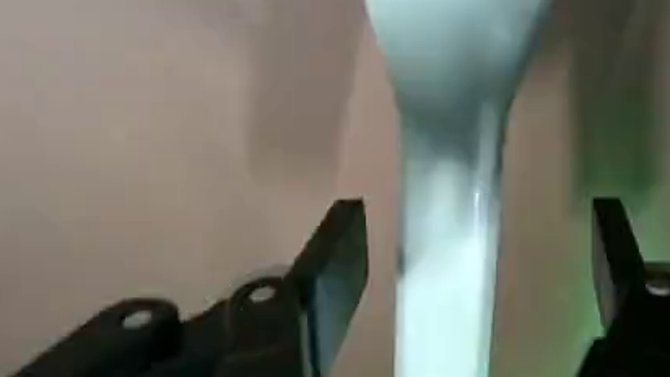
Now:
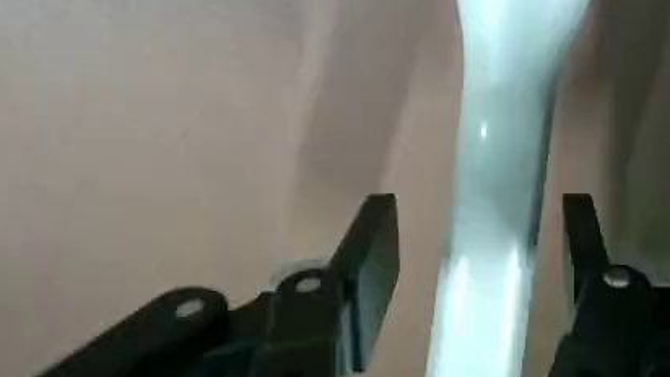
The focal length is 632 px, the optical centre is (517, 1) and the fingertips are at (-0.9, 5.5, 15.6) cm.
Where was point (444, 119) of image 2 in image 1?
[394, 99]
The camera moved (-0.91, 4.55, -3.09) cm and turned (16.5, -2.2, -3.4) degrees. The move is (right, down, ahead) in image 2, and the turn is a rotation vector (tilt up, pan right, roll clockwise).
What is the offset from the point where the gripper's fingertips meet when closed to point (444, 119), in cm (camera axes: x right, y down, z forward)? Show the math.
In image 1: (394, 99)
Lens distortion: small
Without the rotation = (394, 99) rotated by (-16.5, 2.2, 3.4) degrees = (397, 291)
Shift in y = 291 - 119 = 172 px
Pixels from centre = 291 - 1 = 290 px
Depth = (focal length * move down - pixels from centre * move ahead) / shift = (632 * 4.55 - 290 * (-3.09)) / 172 = (2875.6 - (-896.1)) / 172 = 3771.7 / 172 = 21.9 cm
Right of the camera = (x - centre x) * depth / focal length = (444 - 517) * 21.9 / 632 = -2.5 cm
Down from the camera = (y - centre y) * depth / focal length = (119 - 1) * 21.9 / 632 = 4.1 cm
From the fingertips = (right, down, depth) - fingertips = (-2.5, 4.1, 21.9) - (-0.9, 5.5, 15.6) = (-1.6, -1.4, 6.3) cm
Would the fingertips close on that exact spot? no
